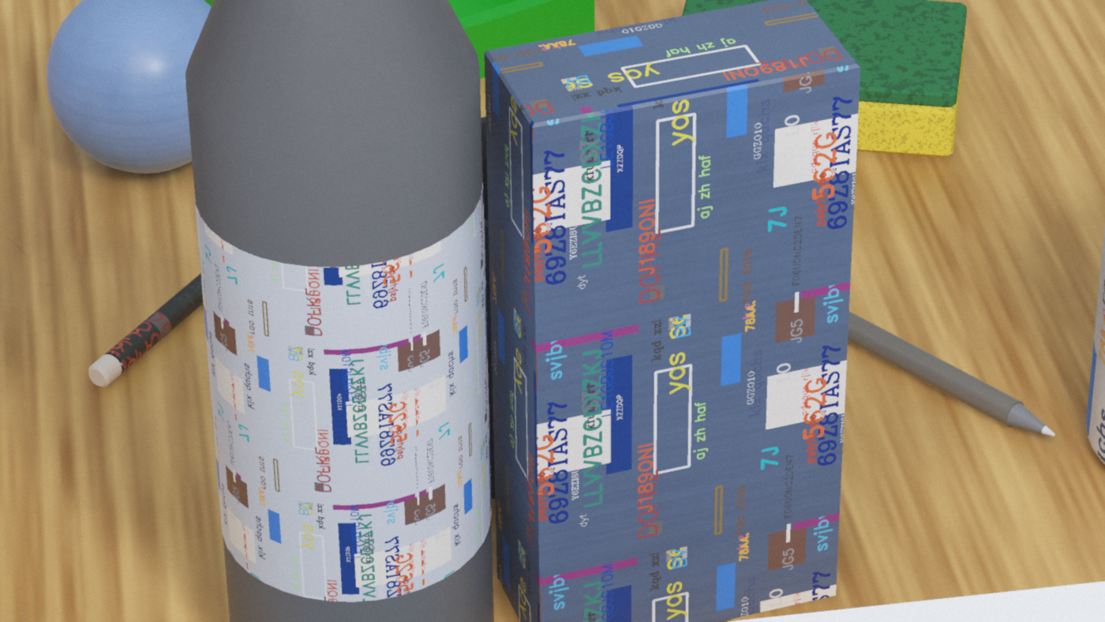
camera range to the box at <671, 314>: 93 centimetres.
the pen at <147, 334>/point <784, 31> closer to camera: Point <784, 31>.
proximity winner point <234, 296> vs point <865, 170>: Point <234, 296>.
point <485, 9> camera distance: 129 centimetres.
measured depth of the ball at <126, 80>: 116 centimetres.
point <973, 384> observed depth: 108 centimetres.
distance camera to point <682, 326>: 93 centimetres.
point <185, 43> depth estimate: 116 centimetres.
